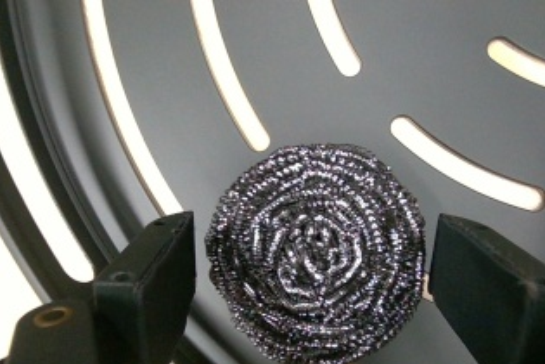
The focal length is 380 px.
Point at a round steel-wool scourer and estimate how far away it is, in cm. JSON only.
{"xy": [315, 234], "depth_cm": 7.7}
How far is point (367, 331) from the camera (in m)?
0.09
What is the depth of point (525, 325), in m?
0.07
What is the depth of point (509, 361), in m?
0.07
